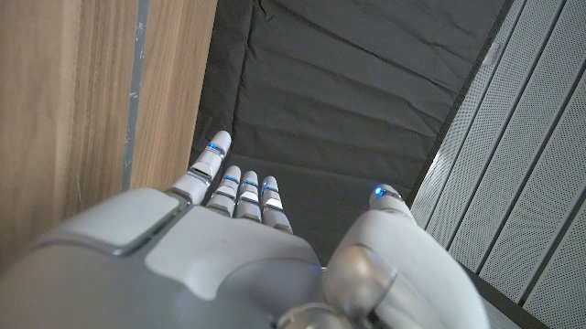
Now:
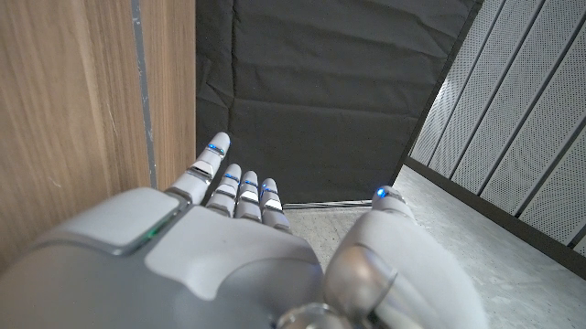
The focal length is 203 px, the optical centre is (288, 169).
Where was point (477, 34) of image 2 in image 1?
[463, 116]
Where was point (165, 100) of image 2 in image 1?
[152, 160]
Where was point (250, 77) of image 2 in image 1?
[248, 136]
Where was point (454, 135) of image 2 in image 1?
[448, 206]
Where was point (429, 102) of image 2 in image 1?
[421, 175]
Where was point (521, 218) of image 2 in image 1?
[525, 308]
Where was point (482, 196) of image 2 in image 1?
[481, 276]
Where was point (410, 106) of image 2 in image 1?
[403, 177]
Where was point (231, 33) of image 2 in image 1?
[235, 97]
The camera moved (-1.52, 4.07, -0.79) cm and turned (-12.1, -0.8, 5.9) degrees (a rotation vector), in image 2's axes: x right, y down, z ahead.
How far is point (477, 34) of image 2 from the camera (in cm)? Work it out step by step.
Match in image 1: (463, 116)
Lens distortion: small, but non-square pixels can throw off triangulation
Depth ≈ 126.5 cm
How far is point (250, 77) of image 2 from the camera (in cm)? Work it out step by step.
Match in image 1: (248, 136)
Lens distortion: small, but non-square pixels can throw off triangulation
Depth ≈ 57.8 cm
